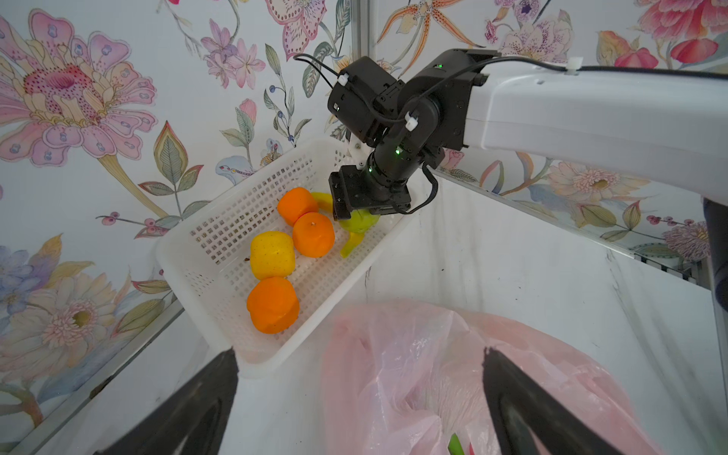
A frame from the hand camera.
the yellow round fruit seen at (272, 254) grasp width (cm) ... 7
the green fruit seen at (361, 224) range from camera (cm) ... 42
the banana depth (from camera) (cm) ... 45
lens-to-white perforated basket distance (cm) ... 44
